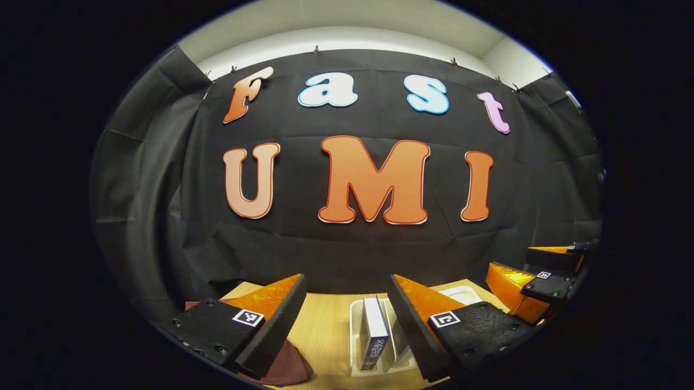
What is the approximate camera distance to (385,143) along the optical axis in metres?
0.573

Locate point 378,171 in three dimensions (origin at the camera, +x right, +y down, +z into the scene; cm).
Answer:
(10.6, -10.1, 57.6)

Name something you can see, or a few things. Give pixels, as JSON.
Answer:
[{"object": "dark red schoolbag", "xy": [287, 365]}, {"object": "table", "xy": [325, 330]}, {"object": "book", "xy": [375, 338]}]

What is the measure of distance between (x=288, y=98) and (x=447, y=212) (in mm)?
824

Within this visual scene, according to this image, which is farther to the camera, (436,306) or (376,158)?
(376,158)

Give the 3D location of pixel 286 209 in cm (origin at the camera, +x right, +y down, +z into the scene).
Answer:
(-22.0, 5.1, 59.8)

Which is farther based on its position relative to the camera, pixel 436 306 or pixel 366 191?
pixel 366 191

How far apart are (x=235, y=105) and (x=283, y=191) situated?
0.557 meters

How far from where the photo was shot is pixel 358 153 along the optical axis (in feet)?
1.885

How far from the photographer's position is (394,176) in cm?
57.5

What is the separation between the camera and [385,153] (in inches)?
22.60

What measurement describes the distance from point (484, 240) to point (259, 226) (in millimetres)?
991

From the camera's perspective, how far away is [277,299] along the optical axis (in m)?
0.089

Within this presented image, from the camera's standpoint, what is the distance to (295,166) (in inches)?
23.11

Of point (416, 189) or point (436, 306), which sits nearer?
point (436, 306)

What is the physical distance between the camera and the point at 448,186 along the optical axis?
0.583 metres

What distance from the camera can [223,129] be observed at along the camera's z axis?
0.593 meters

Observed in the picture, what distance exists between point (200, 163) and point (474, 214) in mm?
1275
